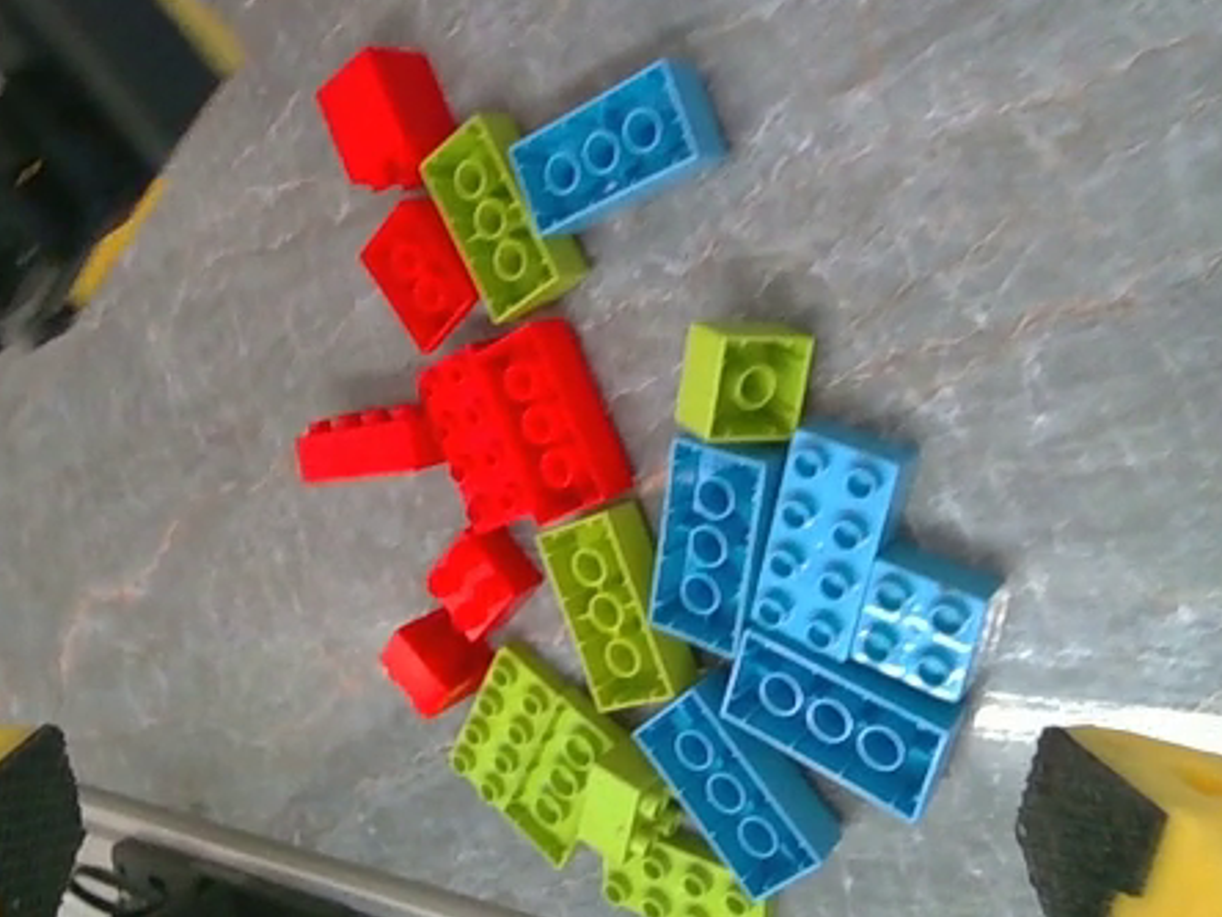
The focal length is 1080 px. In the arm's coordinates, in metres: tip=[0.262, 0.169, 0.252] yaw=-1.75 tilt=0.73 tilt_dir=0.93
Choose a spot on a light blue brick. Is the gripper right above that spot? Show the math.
Light blue brick: pixel (851, 722)
Where the gripper would land: (1115, 393)
Error right in the image ≈ -0.058 m
Error up in the image ≈ -0.100 m
Image right, in the arm's axes = (cos(yaw), sin(yaw)) = (cos(-1.75), sin(-1.75)) = (-0.178, -0.984)
Image up, in the arm's axes = (-sin(yaw), cos(yaw)) = (0.984, -0.178)
Move = error right · image right + error up · image up = -0.058 · (-0.178, -0.984) + (-0.100) · (0.984, -0.178) = (-0.088, 0.075) m
New position = tip + move = (0.262, 0.169) + (-0.088, 0.075) = (0.174, 0.244) m
Length of the move = √((-0.088)² + 0.075²) = 0.116 m
Lined up (within 0.02 m)? 0.116 ≥ 0.02, so no
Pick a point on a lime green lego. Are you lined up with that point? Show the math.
Lime green lego: pixel (521, 268)
Where the gripper would land: (1115, 393)
Error right in the image ≈ -0.177 m
Error up in the image ≈ 0.027 m
Image right, in the arm's axes = (cos(yaw), sin(yaw)) = (cos(-1.75), sin(-1.75)) = (-0.178, -0.984)
Image up, in the arm's axes = (-sin(yaw), cos(yaw)) = (0.984, -0.178)
Move = error right · image right + error up · image up = -0.177 · (-0.178, -0.984) + 0.027 · (0.984, -0.178) = (0.058, 0.169) m
New position = tip + move = (0.262, 0.169) + (0.058, 0.169) = (0.320, 0.338) m
Length of the move = √(0.058² + 0.169²) = 0.179 m
Lined up (within 0.02 m)? 0.179 ≥ 0.02, so no
